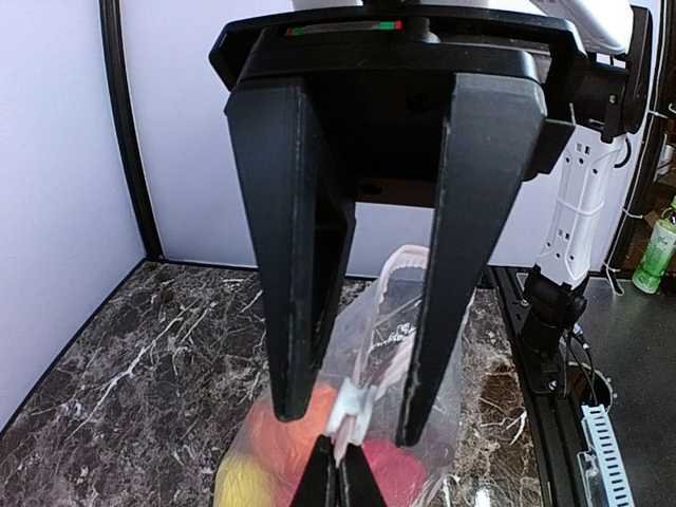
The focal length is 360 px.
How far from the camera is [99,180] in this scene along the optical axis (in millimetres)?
590

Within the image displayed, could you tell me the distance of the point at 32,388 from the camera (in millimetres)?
420

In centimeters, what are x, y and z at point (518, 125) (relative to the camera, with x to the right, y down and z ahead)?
(3.7, -2.5, 6.1)

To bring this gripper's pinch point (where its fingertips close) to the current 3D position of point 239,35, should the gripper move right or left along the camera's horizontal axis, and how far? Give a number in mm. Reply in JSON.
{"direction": "left", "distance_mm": 28}

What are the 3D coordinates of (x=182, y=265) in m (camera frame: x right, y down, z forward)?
(-0.298, 0.021, 0.694)

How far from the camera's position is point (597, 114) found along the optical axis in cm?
26.4

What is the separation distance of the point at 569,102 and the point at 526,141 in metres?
0.03

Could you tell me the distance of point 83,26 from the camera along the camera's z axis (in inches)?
18.10

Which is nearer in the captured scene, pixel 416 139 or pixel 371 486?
pixel 371 486

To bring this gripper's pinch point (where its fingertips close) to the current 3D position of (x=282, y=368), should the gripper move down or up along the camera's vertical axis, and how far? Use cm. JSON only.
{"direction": "up", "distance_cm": 2.8}

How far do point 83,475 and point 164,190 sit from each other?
56.3 cm

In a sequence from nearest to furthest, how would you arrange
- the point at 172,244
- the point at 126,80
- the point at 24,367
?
the point at 24,367, the point at 126,80, the point at 172,244

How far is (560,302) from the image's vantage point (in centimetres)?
38.8

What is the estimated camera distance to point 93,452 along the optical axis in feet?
1.12

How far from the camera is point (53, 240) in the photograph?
0.49 metres

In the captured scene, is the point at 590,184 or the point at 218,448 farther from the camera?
the point at 218,448

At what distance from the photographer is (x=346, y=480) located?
0.222 ft

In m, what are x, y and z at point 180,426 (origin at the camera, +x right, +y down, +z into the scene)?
(-0.186, 0.213, 0.392)

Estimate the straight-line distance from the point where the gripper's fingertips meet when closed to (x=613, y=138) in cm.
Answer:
36.3

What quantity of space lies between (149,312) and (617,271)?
93.2 centimetres

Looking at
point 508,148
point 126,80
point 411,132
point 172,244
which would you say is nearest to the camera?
point 508,148

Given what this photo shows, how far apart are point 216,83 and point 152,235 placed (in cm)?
37.1

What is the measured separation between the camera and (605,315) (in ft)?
1.71

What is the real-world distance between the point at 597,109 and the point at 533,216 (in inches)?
15.19

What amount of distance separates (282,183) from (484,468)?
410 mm

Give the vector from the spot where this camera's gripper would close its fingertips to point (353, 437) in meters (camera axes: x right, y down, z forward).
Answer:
(0.003, -0.009, -0.010)
